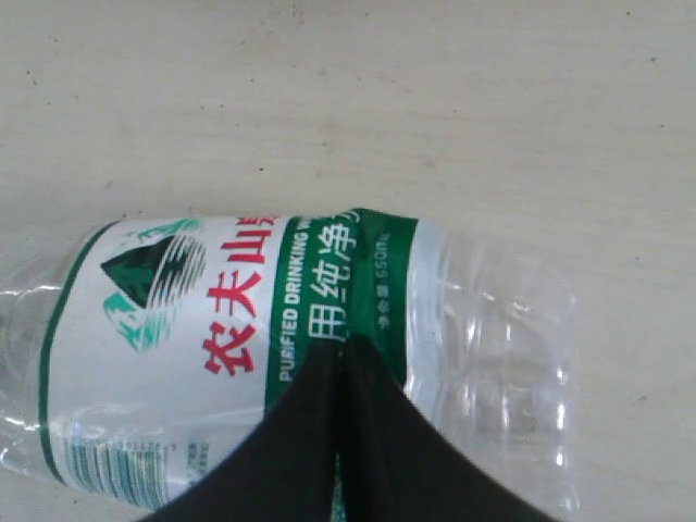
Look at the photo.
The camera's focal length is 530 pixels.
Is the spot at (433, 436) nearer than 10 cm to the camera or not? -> Yes.
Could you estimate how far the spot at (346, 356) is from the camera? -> Around 10.9 cm.
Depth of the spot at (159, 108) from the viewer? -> Around 20.3 cm.
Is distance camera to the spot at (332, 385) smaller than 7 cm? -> No.
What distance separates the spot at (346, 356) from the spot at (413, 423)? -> Around 2.7 cm.
